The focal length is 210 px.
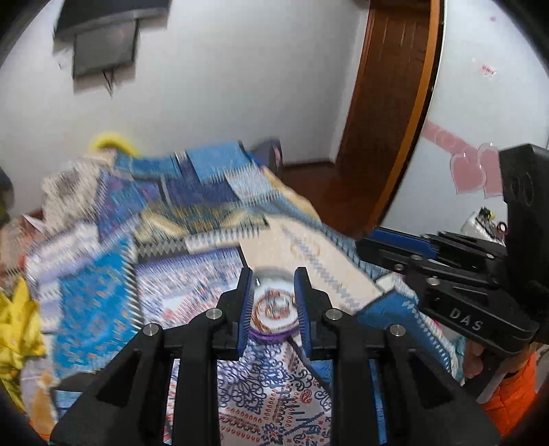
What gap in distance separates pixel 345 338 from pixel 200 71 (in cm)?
145.1

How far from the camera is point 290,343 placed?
22.2 centimetres

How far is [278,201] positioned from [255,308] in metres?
0.401

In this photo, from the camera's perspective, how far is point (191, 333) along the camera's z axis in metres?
0.067

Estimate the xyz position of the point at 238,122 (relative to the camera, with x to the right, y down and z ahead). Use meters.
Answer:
(-0.268, -0.718, 1.412)

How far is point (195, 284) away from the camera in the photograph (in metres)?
0.267

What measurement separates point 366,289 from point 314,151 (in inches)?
77.01

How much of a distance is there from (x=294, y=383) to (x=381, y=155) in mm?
1910

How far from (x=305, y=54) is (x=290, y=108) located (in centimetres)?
50.9

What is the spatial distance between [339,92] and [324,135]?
0.493 metres

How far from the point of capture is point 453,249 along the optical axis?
0.120 meters

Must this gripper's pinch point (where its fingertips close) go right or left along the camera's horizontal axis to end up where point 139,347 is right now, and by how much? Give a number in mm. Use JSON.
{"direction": "left", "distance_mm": 49}

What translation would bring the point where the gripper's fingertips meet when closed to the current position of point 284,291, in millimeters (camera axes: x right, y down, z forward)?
(13, 57, 138)

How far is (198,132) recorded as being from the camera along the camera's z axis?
1.292 m

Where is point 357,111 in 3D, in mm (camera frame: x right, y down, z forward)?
(794, -1065, 1739)

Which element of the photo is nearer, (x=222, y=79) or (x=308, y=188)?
(x=222, y=79)

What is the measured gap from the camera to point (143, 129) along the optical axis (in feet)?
3.418

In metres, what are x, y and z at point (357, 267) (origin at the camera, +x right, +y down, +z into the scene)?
(0.142, 0.079, 0.338)

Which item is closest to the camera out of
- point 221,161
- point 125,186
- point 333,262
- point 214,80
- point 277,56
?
point 333,262

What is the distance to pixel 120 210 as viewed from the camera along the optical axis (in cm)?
37.3

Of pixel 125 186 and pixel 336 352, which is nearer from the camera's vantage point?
pixel 336 352

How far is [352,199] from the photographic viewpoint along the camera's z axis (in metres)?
1.824

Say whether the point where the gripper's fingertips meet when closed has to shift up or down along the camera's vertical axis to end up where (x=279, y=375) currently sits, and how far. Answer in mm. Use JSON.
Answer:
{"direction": "down", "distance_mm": 139}

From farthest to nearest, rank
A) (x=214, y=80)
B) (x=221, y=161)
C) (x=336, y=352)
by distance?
(x=214, y=80), (x=221, y=161), (x=336, y=352)

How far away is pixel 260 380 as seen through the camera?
184 millimetres

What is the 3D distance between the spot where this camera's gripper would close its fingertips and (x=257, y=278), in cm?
15.1

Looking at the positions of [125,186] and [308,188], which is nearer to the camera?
[125,186]
